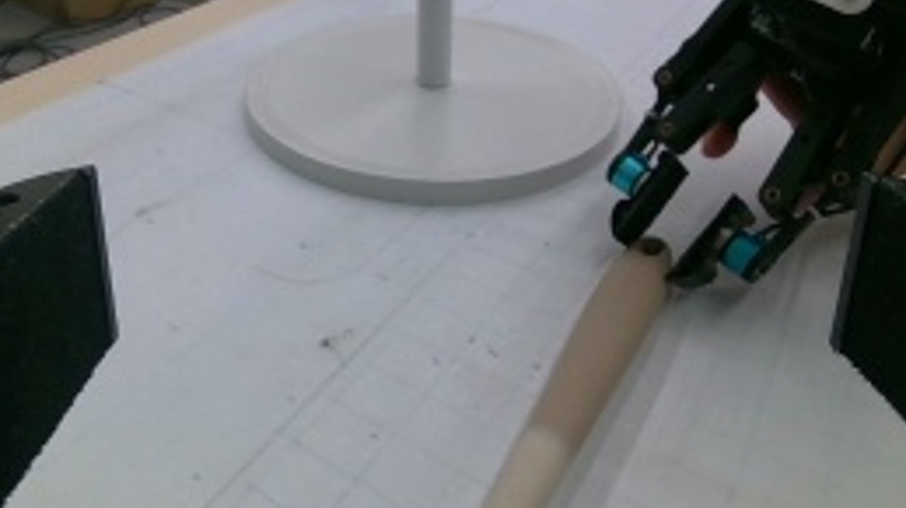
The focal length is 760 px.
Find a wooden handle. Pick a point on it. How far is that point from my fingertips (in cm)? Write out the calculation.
Where the fingertips would meet: pixel (460, 207), depth: about 11.4 cm
Wooden handle: pixel (624, 306), depth: about 27.4 cm
Ahead = object depth - fingertip depth = 27.4 - 11.4 = 16.0 cm
Right of the fingertips: about 7.3 cm
Down from the fingertips: about 4.6 cm
Straight-line distance = sqrt(ahead^2 + right^2 + down^2) = sqrt(16.0^2 + 7.3^2 + 4.6^2) = 18.2 cm
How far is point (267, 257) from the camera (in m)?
0.315
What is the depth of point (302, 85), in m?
0.424
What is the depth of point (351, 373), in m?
0.263
